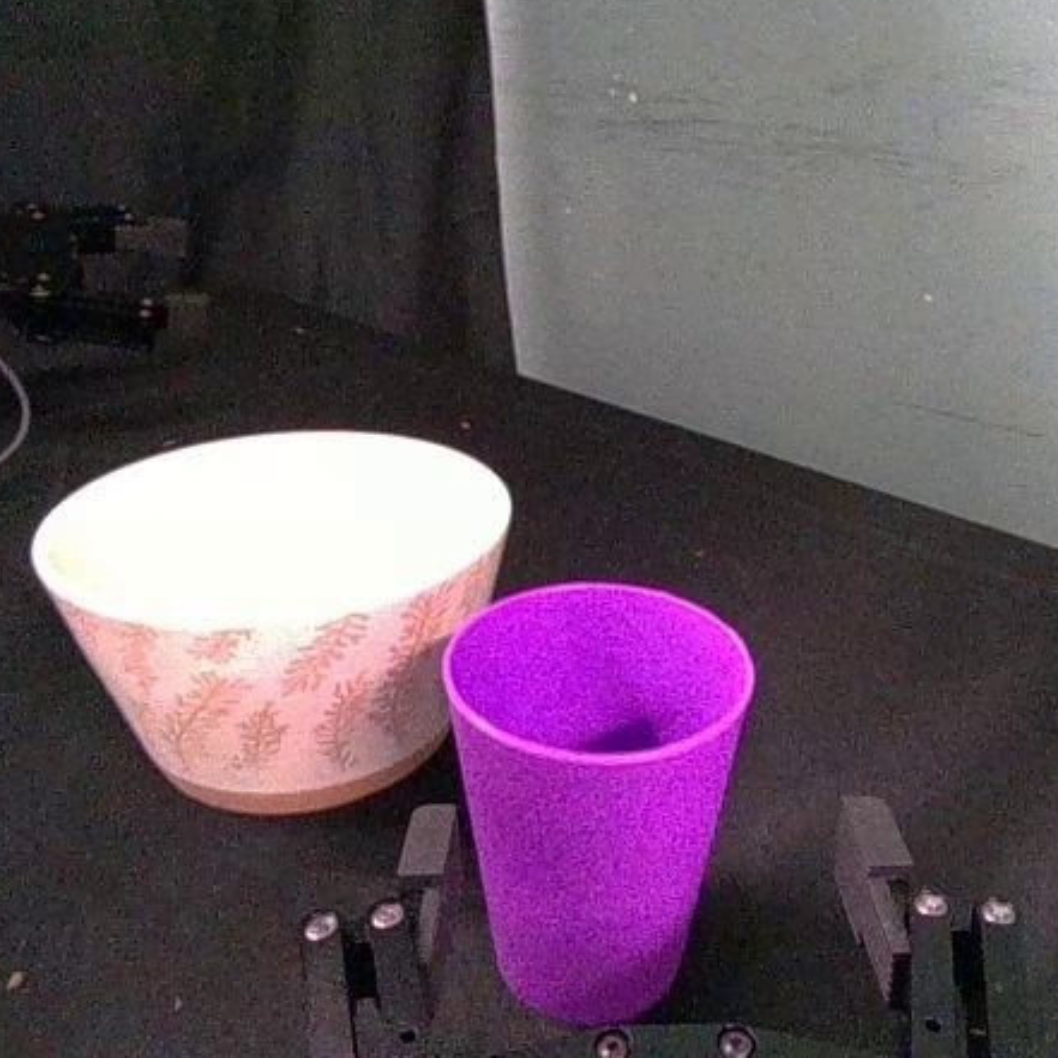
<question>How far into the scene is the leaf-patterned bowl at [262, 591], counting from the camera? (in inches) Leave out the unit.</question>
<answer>13.0</answer>
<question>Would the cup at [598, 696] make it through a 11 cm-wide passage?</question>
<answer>Yes.</answer>
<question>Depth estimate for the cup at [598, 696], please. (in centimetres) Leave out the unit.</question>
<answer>23.6</answer>
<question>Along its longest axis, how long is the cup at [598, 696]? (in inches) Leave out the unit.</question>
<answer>3.7</answer>
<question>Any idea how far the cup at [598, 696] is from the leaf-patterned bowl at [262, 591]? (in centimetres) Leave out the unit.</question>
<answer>15.1</answer>
